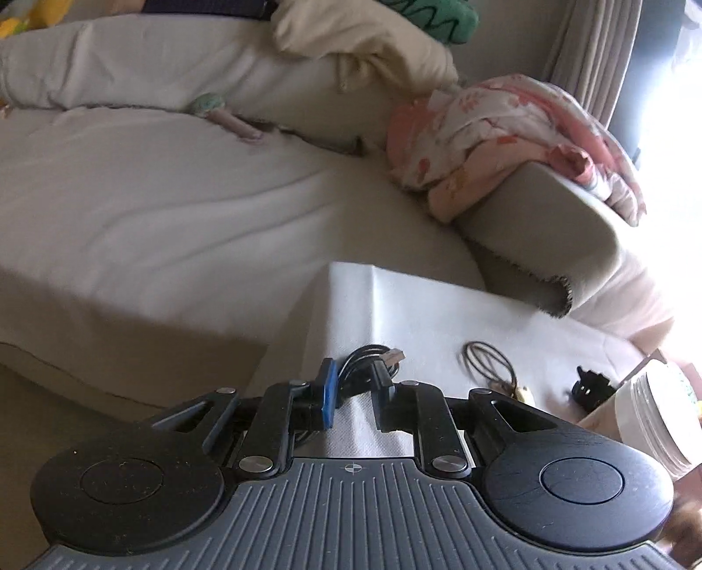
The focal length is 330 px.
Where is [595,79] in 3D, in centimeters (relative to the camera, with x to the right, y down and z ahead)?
(60.2, -52.9, 52.1)

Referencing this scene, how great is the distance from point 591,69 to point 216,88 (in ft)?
3.053

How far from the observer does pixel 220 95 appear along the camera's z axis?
65.0 centimetres

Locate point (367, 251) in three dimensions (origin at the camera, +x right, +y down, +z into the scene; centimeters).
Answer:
(1.9, -5.1, 42.3)

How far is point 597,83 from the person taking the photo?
52.8 centimetres

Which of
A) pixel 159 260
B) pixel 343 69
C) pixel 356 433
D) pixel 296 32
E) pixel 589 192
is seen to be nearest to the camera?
pixel 356 433

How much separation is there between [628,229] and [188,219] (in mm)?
577

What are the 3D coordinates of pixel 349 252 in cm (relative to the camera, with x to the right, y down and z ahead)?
(-0.4, -4.9, 41.0)

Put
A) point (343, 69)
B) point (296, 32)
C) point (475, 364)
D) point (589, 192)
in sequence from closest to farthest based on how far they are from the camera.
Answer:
point (475, 364) → point (589, 192) → point (296, 32) → point (343, 69)

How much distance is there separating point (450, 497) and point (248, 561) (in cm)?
3.8

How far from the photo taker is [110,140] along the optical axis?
44.5 cm

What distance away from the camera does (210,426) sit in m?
0.071

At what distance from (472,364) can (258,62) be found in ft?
2.530

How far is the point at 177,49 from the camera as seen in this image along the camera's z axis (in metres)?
0.564

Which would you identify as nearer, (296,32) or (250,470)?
(250,470)

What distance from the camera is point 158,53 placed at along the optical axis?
559mm

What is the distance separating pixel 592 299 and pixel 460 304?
17.9 cm

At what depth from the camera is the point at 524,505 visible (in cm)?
4.6

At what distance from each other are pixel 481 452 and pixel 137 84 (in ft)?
3.205

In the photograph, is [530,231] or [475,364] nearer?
[475,364]

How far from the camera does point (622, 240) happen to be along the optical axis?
27.0 centimetres

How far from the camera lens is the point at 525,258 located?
1.326 feet

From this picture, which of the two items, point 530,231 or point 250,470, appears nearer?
point 250,470
